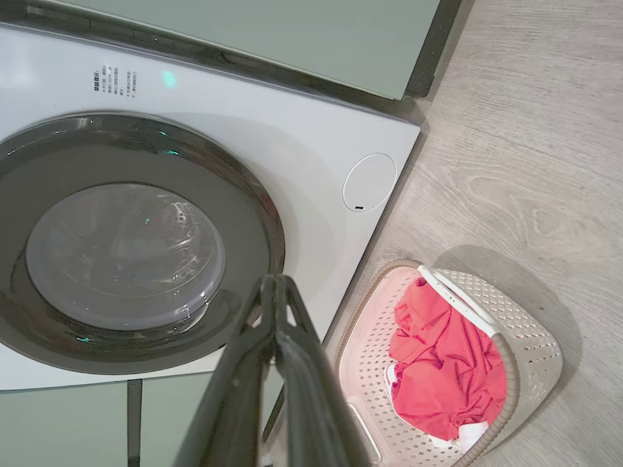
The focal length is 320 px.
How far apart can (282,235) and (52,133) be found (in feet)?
1.157

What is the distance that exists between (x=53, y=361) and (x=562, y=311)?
2.521ft

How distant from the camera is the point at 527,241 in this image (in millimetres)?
464

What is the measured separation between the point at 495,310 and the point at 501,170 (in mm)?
224

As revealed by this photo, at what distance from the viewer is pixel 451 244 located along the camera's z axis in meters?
0.563

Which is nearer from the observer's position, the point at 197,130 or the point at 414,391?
the point at 197,130

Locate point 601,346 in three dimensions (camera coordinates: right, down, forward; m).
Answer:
(0.325, 0.126, 0.385)

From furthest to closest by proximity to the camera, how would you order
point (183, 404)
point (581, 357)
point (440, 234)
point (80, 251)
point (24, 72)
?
point (183, 404)
point (440, 234)
point (80, 251)
point (581, 357)
point (24, 72)

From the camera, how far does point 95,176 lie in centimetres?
39.3

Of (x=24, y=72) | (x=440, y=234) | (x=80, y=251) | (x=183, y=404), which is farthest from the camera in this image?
(x=183, y=404)

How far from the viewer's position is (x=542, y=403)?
0.430m

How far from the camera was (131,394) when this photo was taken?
0.664 m

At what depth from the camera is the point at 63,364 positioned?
509 mm

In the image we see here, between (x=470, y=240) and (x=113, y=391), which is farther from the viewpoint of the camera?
(x=113, y=391)

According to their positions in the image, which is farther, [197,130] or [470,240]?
[470,240]

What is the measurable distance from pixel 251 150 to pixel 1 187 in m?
0.328

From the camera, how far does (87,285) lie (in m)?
0.508

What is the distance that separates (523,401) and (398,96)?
457mm

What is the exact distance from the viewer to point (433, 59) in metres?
0.572

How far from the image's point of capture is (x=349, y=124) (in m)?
0.529

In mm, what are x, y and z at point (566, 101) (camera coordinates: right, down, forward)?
(322, -168, 432)

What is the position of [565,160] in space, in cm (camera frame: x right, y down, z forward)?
(31.6, -9.2, 42.9)

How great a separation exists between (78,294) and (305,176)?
442mm
